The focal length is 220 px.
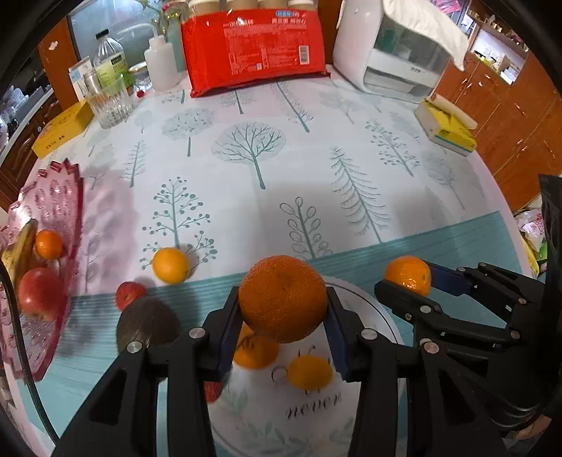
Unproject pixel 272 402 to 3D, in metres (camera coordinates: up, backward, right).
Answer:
(-0.142, -0.149, -0.007)

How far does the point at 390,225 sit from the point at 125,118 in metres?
0.48

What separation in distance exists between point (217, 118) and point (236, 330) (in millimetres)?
307

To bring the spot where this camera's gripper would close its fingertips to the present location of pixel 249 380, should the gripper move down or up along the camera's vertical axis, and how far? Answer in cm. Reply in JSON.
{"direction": "down", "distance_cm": 8.8}

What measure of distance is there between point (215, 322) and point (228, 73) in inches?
14.99

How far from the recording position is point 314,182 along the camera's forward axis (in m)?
0.25

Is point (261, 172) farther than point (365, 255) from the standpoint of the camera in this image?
Yes

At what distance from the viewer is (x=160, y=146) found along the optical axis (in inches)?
10.06

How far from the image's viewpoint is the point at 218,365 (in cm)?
6.5

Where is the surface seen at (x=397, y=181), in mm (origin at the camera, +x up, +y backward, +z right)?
(79, -264, 164)

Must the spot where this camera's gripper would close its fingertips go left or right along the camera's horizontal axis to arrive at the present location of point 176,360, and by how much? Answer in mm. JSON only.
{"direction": "left", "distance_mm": 35}

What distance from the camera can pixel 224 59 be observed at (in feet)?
0.86

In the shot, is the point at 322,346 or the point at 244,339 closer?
the point at 244,339

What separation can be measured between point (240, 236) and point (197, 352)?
15.0cm

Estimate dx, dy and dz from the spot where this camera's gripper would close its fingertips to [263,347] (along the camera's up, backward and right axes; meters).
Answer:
(-0.044, -0.012, -0.011)

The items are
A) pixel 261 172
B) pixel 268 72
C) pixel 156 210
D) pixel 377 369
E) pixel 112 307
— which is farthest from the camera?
pixel 268 72

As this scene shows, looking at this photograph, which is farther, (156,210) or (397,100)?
(397,100)

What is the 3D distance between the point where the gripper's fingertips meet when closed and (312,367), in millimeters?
70

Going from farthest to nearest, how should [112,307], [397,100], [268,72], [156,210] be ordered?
[397,100]
[268,72]
[156,210]
[112,307]

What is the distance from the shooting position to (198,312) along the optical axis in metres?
0.18

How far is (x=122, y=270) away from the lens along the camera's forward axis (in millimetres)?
182

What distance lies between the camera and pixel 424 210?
250 mm

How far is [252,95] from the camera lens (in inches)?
12.68

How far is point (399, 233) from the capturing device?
230 millimetres

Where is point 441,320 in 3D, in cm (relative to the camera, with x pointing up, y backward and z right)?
(-4.4, -8.6, 8.7)

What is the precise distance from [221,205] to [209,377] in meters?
0.18

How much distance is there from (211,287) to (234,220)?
71 millimetres
